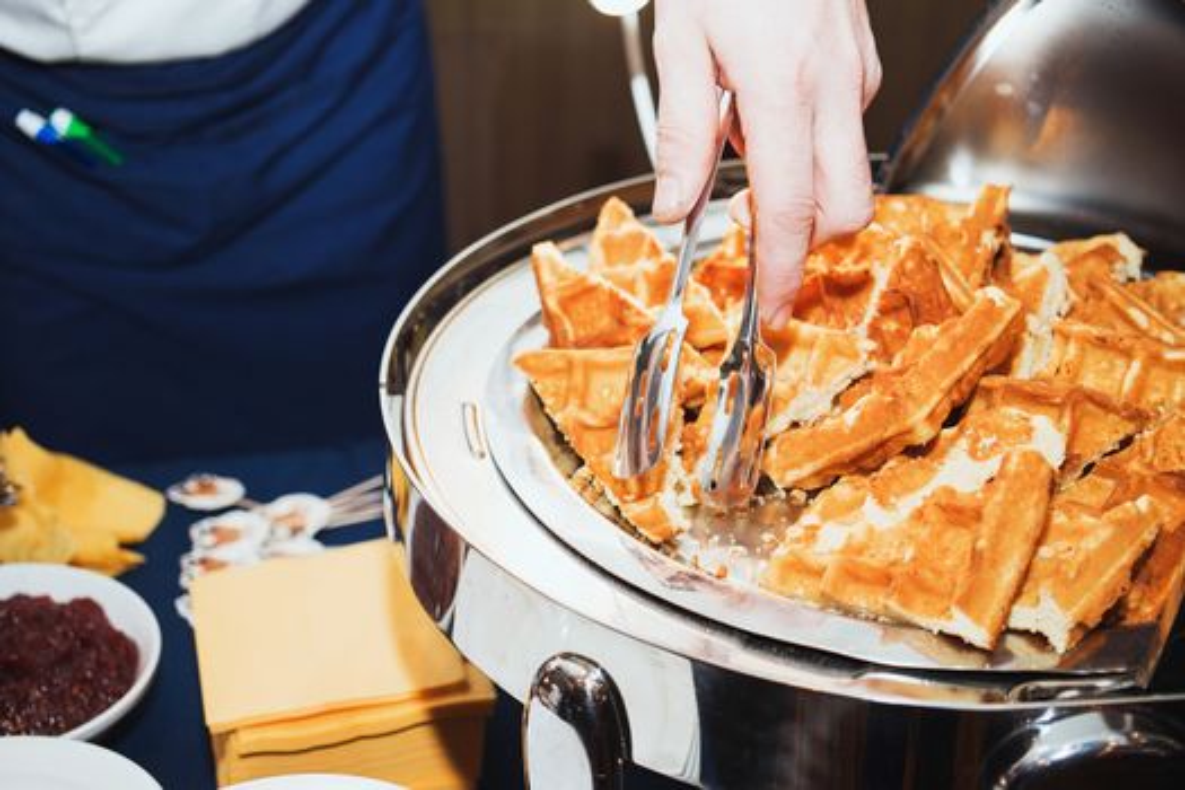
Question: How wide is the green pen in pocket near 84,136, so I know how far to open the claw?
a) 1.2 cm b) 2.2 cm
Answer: a

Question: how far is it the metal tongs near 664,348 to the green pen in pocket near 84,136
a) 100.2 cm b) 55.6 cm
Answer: b

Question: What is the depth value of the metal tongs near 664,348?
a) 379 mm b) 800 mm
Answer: b

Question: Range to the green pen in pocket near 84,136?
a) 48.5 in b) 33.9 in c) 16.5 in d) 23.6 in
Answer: a

